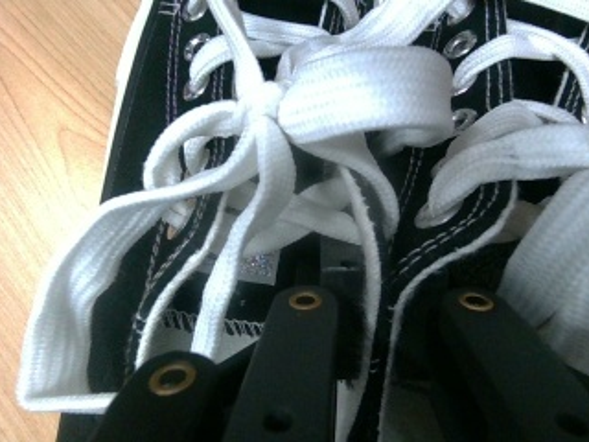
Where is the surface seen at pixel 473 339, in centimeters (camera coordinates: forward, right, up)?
(6.1, 2.8, -1.9)

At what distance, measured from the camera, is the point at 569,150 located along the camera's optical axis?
2.96 inches

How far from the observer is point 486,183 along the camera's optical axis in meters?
0.084

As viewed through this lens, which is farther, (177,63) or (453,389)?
(177,63)

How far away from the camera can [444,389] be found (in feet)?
0.226

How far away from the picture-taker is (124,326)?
0.098 metres

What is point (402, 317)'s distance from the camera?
0.081 meters

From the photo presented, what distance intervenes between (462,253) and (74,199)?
153mm

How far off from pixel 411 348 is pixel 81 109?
168 mm

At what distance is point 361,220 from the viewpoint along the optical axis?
0.289ft

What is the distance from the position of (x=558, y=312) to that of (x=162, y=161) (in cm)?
9.1

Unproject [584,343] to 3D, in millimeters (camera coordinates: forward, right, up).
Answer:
(71, 55, -23)

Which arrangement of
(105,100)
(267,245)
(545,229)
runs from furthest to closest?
(105,100)
(267,245)
(545,229)

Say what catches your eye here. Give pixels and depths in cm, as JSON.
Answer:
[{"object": "sneakers", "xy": [389, 249], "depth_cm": 9.0}]

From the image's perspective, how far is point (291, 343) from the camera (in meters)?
0.064

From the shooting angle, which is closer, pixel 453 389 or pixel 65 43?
pixel 453 389

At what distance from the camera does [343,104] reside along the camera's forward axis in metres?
0.074
